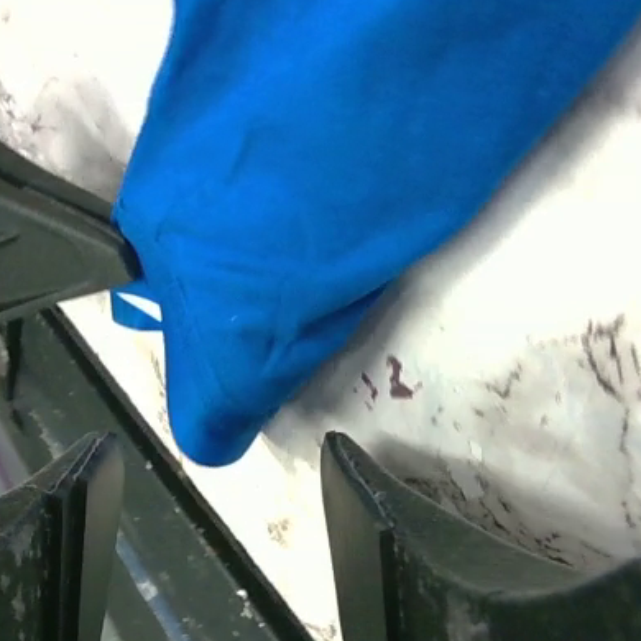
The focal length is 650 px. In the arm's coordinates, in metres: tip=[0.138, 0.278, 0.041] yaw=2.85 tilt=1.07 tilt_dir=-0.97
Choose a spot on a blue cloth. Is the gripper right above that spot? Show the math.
Blue cloth: at (342, 112)
Where the gripper would land: (323, 419)
Error right in the picture ≈ 0.029 m
Error up in the picture ≈ 0.070 m
Picture right, in the arm's axes = (cos(yaw), sin(yaw)) = (cos(2.85), sin(2.85)) = (-0.958, 0.287)
Picture up, in the arm's axes = (-sin(yaw), cos(yaw)) = (-0.287, -0.958)
Move = error right · picture right + error up · picture up = 0.029 · (-0.958, 0.287) + 0.070 · (-0.287, -0.958) = (-0.048, -0.059) m
New position = tip + move = (0.138, 0.278) + (-0.048, -0.059) = (0.090, 0.219) m
Distance to move = √((-0.048)² + (-0.059)²) = 0.076 m
Lined up (within 0.02 m)? 0.076 ≥ 0.02, so no
